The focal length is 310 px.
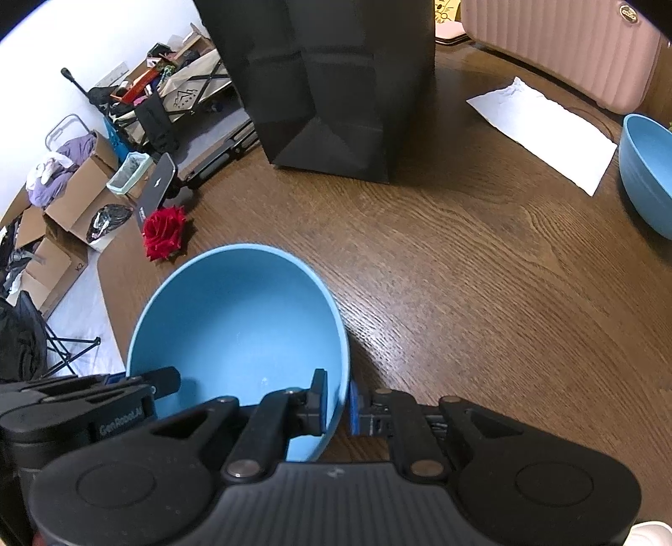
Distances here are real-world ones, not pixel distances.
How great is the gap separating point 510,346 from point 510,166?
0.177 meters

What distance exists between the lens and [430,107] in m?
0.299

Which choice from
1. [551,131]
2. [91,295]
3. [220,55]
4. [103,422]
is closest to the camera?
[103,422]

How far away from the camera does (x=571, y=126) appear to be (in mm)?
252

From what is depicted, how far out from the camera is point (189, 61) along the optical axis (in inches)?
46.87

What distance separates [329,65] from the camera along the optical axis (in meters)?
0.173

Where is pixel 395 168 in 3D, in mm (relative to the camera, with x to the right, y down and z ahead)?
(55, -127, 273)

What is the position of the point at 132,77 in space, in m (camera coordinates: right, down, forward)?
(-1.266, -1.390, 1.222)

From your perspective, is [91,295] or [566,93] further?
[91,295]

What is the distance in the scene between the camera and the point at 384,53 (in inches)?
6.52

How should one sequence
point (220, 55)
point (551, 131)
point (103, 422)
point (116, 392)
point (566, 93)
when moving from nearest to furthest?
point (103, 422)
point (116, 392)
point (220, 55)
point (551, 131)
point (566, 93)

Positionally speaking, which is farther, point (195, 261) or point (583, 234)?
point (583, 234)

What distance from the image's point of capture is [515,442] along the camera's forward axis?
0.196 feet

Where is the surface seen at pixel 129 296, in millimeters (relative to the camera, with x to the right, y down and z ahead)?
(-231, -7, 291)

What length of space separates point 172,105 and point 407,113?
5.691ft

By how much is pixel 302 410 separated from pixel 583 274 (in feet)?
0.802

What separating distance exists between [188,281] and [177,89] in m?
1.778

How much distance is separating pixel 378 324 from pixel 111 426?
18.0cm

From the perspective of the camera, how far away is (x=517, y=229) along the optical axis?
22.5 centimetres

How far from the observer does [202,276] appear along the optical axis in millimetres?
181

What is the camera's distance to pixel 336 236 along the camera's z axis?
0.258 metres

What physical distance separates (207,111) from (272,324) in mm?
2258

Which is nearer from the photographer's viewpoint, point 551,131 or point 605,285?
point 605,285
